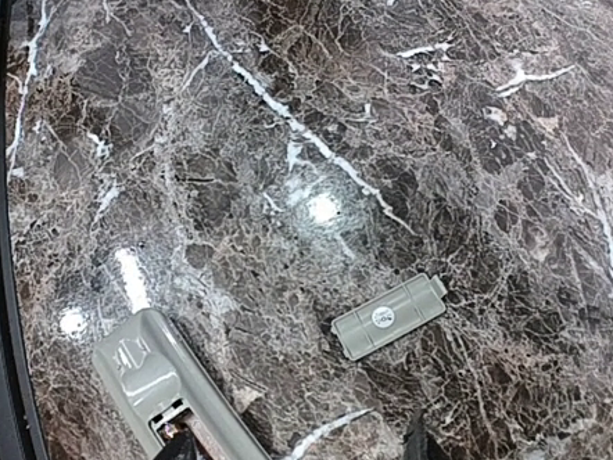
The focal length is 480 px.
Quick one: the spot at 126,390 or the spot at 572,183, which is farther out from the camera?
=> the spot at 572,183
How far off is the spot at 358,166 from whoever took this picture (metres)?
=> around 0.275m
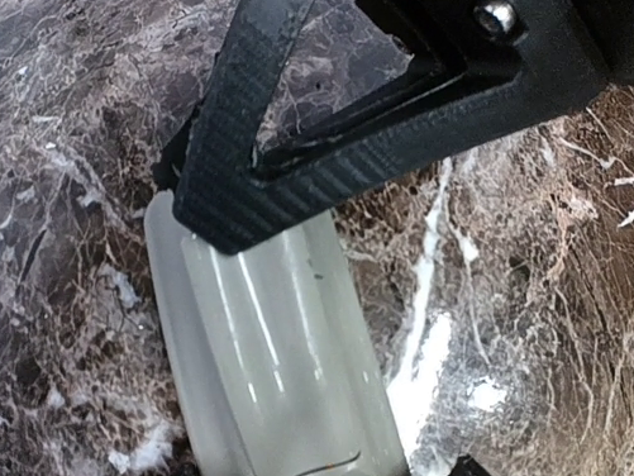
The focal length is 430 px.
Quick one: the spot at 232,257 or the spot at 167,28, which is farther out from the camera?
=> the spot at 167,28
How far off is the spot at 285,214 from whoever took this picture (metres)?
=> around 0.076m
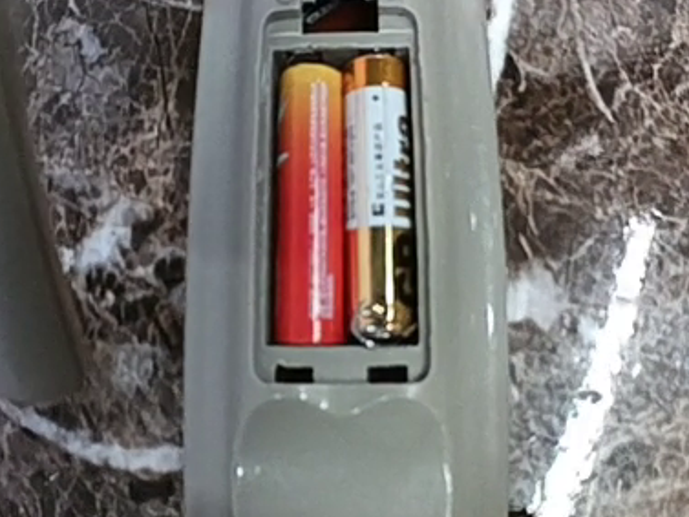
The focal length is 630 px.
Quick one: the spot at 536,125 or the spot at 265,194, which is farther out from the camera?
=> the spot at 536,125
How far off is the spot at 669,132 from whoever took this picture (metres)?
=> around 0.113m
